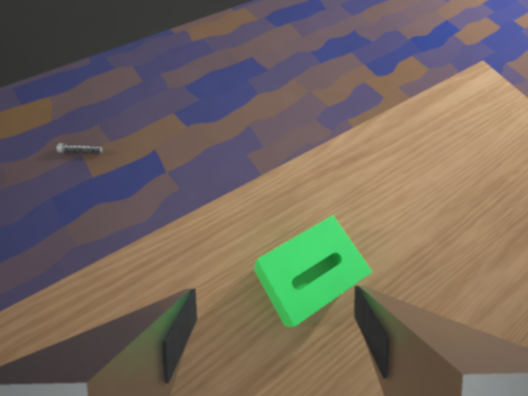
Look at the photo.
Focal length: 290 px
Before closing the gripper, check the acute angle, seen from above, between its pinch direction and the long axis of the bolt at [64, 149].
~0 deg
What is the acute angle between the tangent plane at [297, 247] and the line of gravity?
~90 deg
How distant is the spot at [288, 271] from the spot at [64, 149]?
~22.1 centimetres
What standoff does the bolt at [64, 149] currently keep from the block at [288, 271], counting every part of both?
~17.0 centimetres
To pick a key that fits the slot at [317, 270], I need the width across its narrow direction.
~0.8 centimetres
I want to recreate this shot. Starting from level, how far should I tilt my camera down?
~67 deg
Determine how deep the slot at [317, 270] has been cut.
~1.3 centimetres
